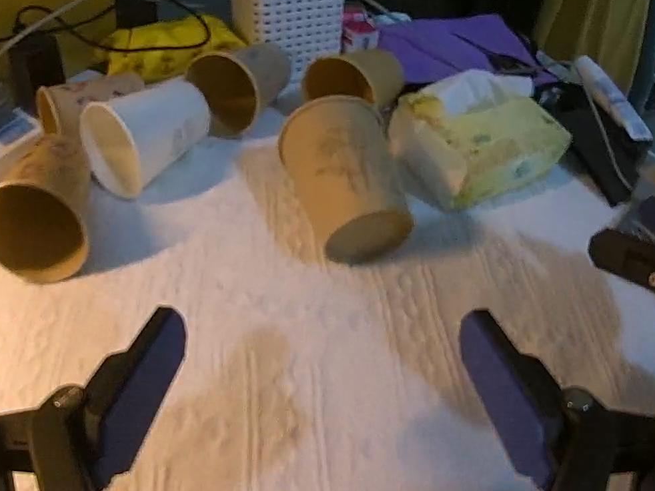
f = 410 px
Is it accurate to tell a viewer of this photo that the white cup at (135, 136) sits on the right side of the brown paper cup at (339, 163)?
No.
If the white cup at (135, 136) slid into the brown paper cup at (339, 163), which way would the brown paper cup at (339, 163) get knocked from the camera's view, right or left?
Right.
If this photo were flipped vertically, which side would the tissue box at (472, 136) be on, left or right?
Right.
